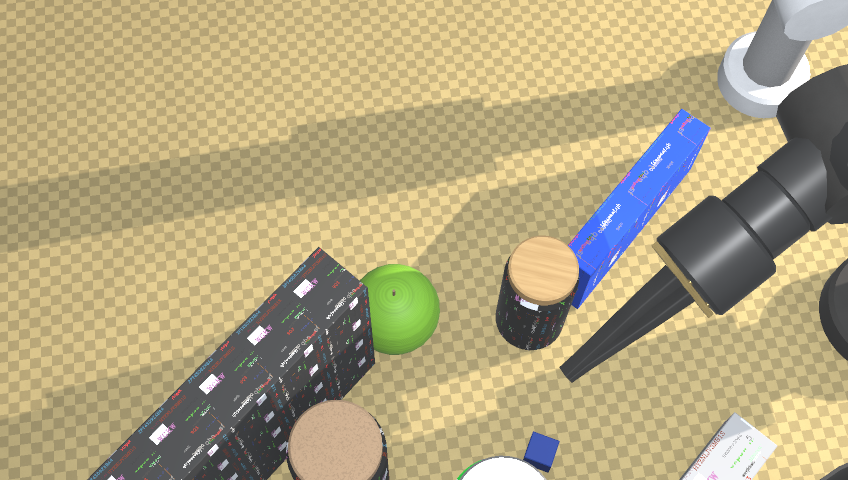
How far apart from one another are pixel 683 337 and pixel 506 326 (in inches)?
6.98

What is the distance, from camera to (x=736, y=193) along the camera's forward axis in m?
0.926

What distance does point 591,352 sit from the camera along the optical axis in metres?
0.946

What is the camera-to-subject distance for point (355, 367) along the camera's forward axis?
1.022 metres

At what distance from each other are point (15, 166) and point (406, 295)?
0.439m

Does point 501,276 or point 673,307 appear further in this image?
point 501,276

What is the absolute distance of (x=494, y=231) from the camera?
1129 millimetres

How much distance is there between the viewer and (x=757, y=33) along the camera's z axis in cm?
112.0

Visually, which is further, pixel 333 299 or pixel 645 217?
pixel 645 217

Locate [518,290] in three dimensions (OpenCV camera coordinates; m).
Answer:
(0.080, 0.043, 0.963)

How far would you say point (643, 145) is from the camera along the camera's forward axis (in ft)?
3.836

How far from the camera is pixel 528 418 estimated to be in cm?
105.4

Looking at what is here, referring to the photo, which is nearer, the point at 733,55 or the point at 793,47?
the point at 793,47

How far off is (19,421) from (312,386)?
0.990 ft

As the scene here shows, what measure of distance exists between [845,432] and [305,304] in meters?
0.528

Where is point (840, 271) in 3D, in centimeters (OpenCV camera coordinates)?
(39.6, 3.0, 107.9)

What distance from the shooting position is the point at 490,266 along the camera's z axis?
1114mm
